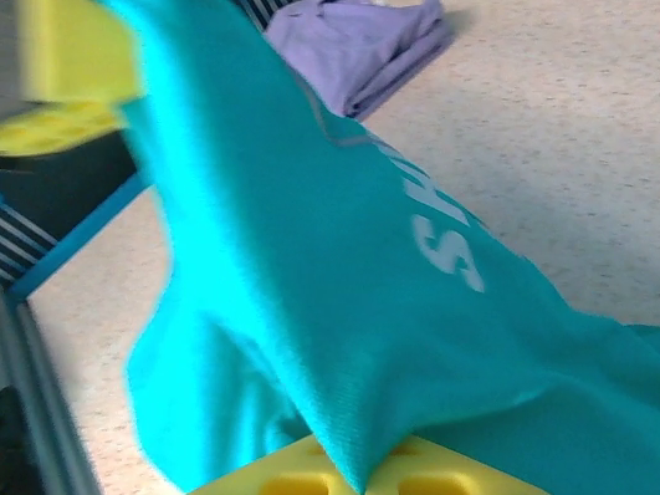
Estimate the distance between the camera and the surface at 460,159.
~16.8 inches

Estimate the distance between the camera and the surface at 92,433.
~16.8 inches

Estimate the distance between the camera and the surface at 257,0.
~28.7 inches

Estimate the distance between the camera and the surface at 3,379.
~21.1 inches

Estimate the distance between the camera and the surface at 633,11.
~17.4 inches

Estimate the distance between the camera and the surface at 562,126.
~15.6 inches

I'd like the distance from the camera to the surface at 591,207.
~13.3 inches

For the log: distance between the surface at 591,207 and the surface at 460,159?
~4.9 inches

